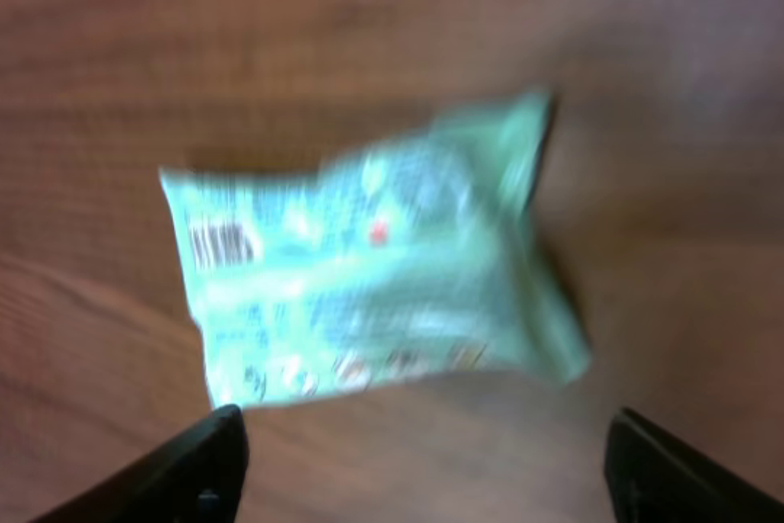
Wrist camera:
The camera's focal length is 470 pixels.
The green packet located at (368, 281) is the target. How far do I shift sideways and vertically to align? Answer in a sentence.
The move is 1.7 cm left and 0.6 cm up.

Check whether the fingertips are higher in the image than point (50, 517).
Yes.

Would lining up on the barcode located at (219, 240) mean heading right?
No.

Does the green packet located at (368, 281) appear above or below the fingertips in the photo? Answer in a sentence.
In the photo, the green packet located at (368, 281) is above the fingertips.

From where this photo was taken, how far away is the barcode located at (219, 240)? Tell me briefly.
Close to 15.7 cm.

